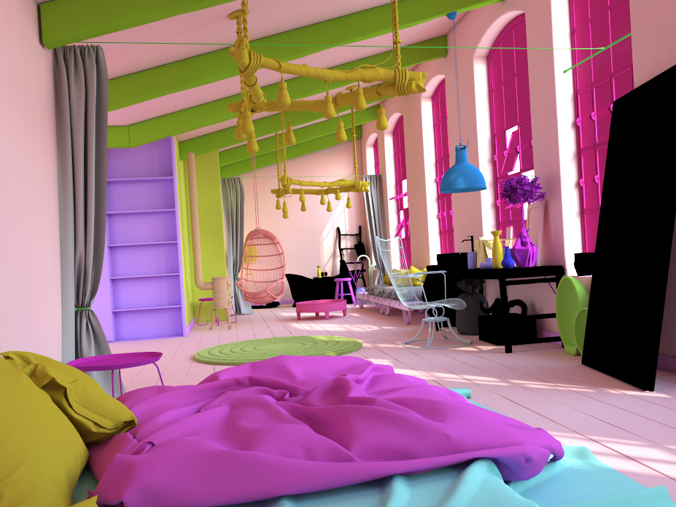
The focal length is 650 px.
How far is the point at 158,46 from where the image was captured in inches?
243

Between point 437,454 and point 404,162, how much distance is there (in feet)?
35.1

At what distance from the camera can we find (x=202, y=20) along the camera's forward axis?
231 inches

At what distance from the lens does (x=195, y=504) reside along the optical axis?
6.62 ft

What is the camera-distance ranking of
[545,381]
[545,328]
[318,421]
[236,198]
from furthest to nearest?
[236,198], [545,328], [545,381], [318,421]

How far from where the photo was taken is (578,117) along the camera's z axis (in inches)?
252

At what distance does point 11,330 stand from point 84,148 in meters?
1.88

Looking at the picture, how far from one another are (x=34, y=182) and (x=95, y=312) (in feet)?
17.5

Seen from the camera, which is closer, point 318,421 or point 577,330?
point 318,421

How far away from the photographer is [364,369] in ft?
10.5

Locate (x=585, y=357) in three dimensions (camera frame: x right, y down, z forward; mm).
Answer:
(2072, 869, 5377)

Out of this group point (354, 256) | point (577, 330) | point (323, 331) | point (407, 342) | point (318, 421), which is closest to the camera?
point (318, 421)

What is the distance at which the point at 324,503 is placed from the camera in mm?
2094

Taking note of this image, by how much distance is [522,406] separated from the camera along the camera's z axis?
4136 millimetres

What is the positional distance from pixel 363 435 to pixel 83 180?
137 inches

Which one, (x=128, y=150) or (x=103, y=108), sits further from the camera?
(x=128, y=150)

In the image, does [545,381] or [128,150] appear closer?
[545,381]

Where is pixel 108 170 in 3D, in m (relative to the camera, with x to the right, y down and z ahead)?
(-3.37, -1.22, 9.52)

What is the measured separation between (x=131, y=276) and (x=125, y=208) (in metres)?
1.03

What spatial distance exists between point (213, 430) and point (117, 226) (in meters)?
7.56

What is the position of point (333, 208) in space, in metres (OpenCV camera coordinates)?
(-0.10, -1.06, 15.36)

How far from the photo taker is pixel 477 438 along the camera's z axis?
2.40 meters

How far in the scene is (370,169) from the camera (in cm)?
1504
